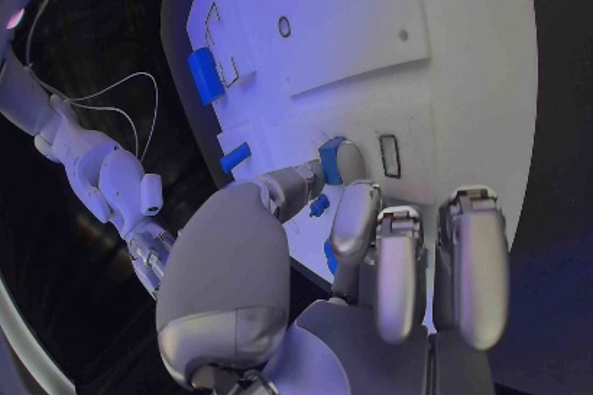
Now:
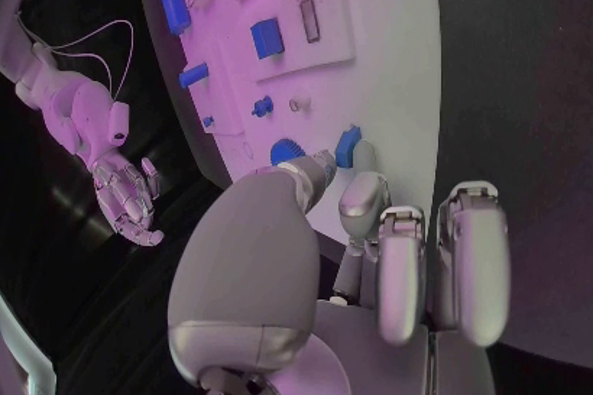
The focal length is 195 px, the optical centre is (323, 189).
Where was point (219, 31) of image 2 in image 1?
[262, 114]
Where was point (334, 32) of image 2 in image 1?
[417, 178]
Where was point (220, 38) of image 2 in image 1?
[264, 122]
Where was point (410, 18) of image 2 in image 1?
[494, 180]
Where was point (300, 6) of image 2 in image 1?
[377, 138]
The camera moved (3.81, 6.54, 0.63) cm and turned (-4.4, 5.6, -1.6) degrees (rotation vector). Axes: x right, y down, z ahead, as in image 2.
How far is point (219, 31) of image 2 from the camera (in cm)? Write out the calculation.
Same point in image 1: (262, 114)
Lens distortion: too large to triangulate
Depth by eye ~ 17.7 cm
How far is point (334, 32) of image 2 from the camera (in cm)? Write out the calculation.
Same point in image 1: (417, 178)
Lens distortion: too large to triangulate
Depth by eye ~ 10.6 cm
